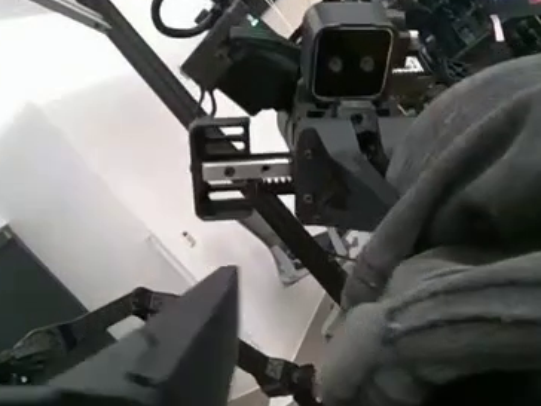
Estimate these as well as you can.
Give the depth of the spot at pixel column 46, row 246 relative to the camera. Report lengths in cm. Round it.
308 centimeters
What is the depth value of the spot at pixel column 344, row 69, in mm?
274 millimeters
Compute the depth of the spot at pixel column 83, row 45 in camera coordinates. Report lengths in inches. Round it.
133 inches
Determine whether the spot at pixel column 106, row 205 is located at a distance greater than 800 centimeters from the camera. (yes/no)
No
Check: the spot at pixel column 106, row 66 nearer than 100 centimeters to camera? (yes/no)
No
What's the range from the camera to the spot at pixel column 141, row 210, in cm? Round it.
311 centimeters
